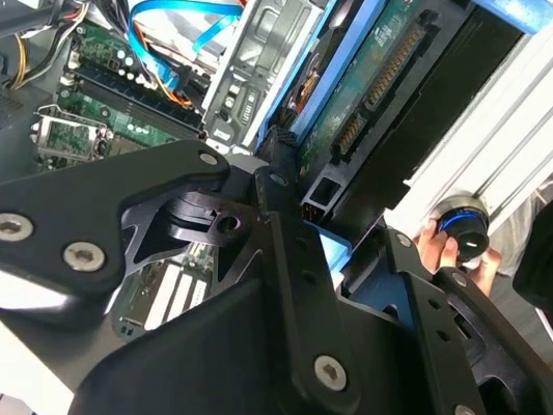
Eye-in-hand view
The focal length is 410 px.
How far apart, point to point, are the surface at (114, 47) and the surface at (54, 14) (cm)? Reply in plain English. The distance is about 7.6 centimetres.
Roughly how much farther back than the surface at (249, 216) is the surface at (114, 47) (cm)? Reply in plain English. Roughly 29.2 centimetres.
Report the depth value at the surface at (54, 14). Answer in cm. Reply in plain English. The depth is 33.0 centimetres.
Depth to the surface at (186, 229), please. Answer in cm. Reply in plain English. I'd estimate 10.8 centimetres.
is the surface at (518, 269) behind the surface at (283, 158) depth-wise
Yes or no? Yes
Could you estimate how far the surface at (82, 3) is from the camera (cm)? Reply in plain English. Around 36.1 centimetres.
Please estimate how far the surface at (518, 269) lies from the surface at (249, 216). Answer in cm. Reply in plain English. It comes to 85.2 centimetres.
